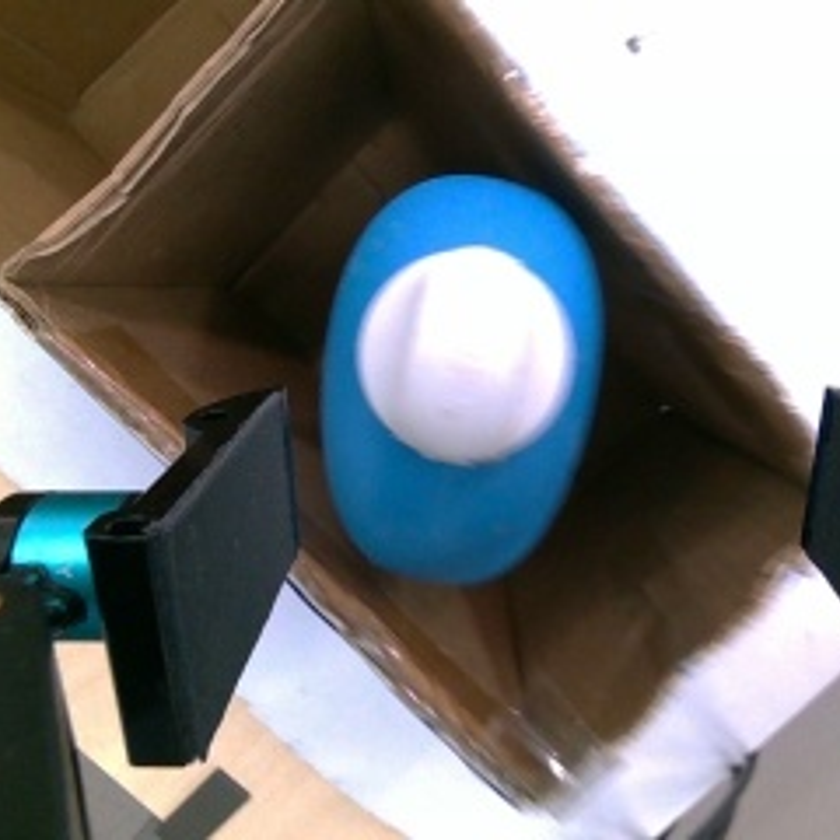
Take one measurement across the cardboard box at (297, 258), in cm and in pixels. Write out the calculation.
Real span ≈ 9.7 cm
Opposite edges: (129, 426), (498, 58)
Span in pixels = √((498 - 129)² + (426 - 58)²) = 521 px
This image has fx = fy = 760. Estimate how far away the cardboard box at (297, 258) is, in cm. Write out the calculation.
Depth = focal length × real span / span in pixels = 760 × 9.7 / 521 = 14.1 cm
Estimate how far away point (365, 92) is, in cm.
23.2
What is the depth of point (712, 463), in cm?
22.6
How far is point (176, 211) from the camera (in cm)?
17.9
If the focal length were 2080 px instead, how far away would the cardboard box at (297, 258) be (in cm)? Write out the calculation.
Depth = focal length × real span / span in pixels = 2080 × 9.7 / 521 = 38.7 cm
